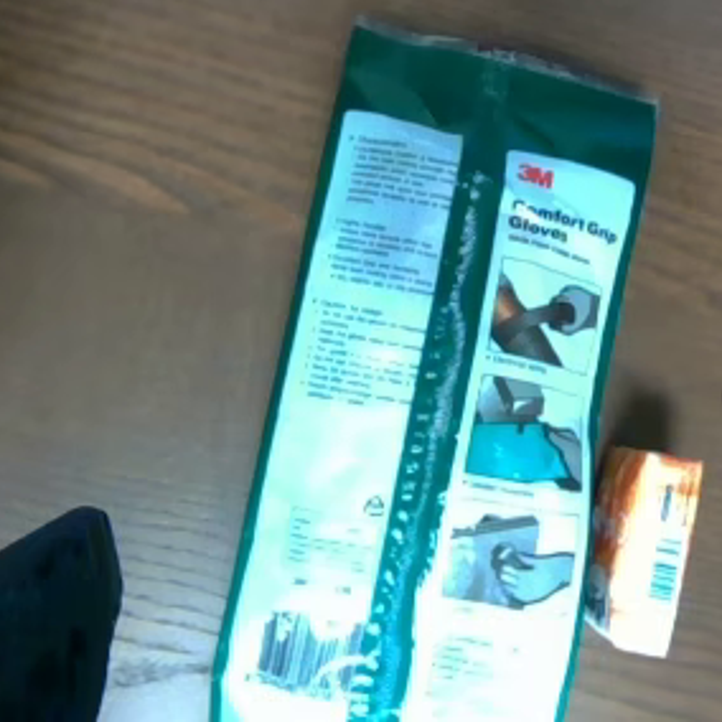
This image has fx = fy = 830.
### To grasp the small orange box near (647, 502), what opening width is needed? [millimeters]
35

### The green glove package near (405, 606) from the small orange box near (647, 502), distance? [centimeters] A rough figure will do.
10

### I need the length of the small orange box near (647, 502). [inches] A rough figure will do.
3

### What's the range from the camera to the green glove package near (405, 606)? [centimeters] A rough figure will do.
31

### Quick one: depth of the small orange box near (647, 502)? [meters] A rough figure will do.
0.32

